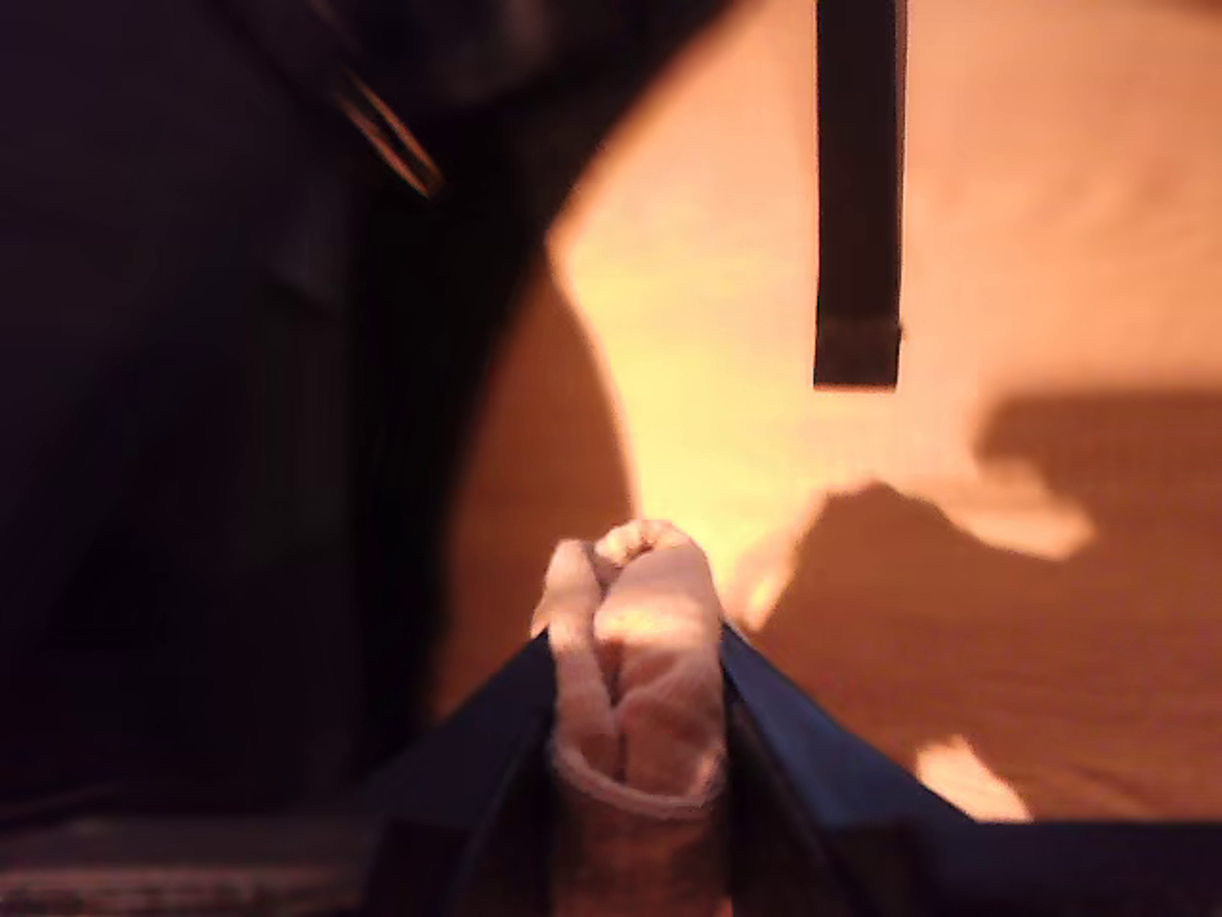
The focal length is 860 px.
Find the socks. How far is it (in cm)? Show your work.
Pixel: (640, 633)
Opposite edges: (554, 723), (724, 716)
Apparent span = √((724 − 554)² + (723 − 716)²) = 170 px
Actual span ≈ 2.0 cm
Distance = focal length × actual span / apparent span = 860 × 2.0 / 170 = 10.1 cm
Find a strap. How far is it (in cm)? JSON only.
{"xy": [860, 191], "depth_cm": 30.4}
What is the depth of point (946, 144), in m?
0.30
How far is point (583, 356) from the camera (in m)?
0.32
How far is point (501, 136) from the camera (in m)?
0.33
